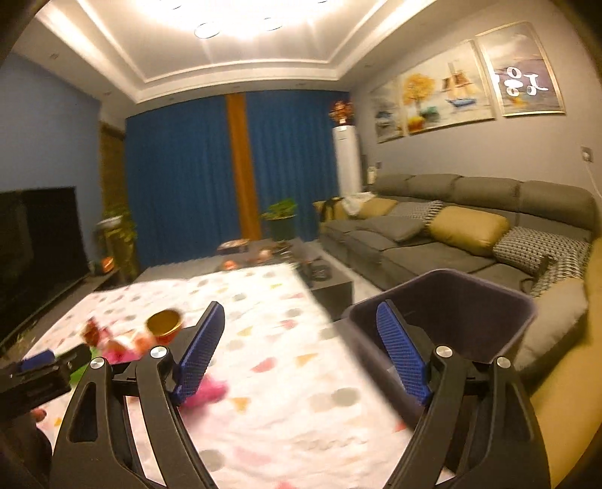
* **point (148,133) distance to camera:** 265 cm
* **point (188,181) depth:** 298 cm
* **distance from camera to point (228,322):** 43 cm
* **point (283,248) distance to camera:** 107 cm
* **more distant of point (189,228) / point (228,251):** Point (189,228)
